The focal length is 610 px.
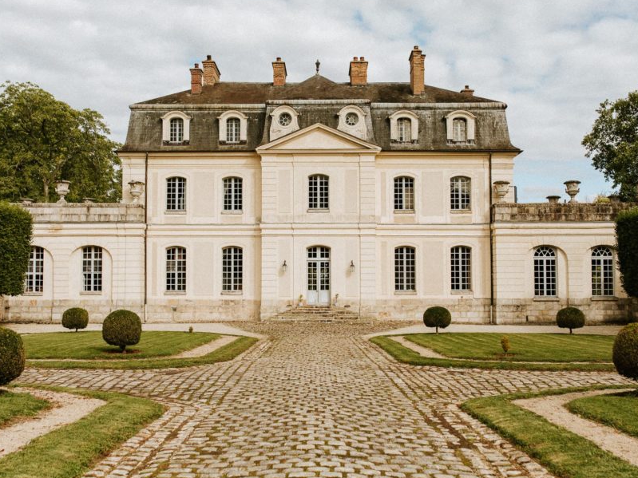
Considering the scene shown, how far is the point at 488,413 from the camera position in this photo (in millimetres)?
8512

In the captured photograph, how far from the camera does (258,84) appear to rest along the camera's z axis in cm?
3358

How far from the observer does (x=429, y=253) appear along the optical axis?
28.9m

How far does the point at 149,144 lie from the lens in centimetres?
2995

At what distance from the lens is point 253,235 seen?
29380 mm

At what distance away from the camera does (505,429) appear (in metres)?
7.56

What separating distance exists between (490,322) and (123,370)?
19388 mm

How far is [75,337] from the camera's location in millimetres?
18774

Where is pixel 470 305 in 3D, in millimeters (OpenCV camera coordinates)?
(7074, 3089, 28432)

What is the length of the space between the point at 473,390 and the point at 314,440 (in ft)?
15.5

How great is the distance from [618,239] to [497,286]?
17.8 feet

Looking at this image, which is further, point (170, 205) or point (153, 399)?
point (170, 205)

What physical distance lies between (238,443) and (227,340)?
1251 centimetres

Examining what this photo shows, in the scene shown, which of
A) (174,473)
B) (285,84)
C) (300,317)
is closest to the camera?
(174,473)

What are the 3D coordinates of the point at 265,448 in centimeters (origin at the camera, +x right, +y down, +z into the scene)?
(-58, 228, 665)

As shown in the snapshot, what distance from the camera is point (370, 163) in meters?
28.6

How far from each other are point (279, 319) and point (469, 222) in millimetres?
10120

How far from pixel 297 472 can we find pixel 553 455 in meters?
2.77

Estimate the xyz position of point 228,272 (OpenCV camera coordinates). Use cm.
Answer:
(-433, 161, 2939)

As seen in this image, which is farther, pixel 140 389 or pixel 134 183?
pixel 134 183

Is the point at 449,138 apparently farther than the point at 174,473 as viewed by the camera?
Yes

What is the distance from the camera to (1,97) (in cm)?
3693

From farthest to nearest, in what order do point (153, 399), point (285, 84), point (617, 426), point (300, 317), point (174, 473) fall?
point (285, 84) > point (300, 317) > point (153, 399) > point (617, 426) > point (174, 473)
